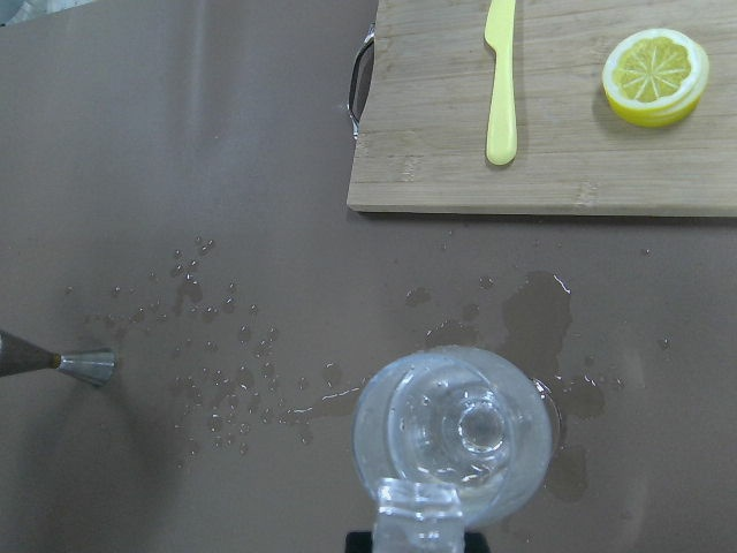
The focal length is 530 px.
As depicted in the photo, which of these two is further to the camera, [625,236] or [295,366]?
[295,366]

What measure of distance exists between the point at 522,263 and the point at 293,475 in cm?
24.6

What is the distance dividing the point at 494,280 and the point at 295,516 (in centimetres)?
24.1

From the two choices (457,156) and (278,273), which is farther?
(278,273)

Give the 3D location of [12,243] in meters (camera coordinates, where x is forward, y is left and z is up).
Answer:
(0.642, 0.433, 0.038)

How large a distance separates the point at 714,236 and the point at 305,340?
12.14 inches

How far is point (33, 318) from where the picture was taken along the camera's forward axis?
1.954 ft

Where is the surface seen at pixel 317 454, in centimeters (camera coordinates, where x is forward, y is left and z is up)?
(42.3, 4.2, -14.3)

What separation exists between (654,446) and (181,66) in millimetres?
574

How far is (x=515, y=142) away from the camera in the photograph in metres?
0.389

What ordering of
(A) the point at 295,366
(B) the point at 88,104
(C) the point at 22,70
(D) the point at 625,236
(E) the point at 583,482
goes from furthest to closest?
(C) the point at 22,70 → (B) the point at 88,104 → (A) the point at 295,366 → (D) the point at 625,236 → (E) the point at 583,482

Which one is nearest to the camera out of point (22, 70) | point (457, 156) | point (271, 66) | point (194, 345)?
point (457, 156)

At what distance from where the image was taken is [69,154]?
0.635 m

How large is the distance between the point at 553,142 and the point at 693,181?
0.309 ft

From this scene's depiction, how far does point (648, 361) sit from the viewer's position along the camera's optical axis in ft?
1.134

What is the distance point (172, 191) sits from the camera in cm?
55.2

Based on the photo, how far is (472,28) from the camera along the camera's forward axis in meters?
0.432

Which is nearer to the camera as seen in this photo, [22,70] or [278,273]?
[278,273]

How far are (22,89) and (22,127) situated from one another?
0.061 meters

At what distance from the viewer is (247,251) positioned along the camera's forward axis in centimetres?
49.6

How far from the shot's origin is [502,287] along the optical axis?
39.4cm

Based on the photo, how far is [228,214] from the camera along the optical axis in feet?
1.689

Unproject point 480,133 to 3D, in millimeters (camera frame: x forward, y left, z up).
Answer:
(409, -85, 109)
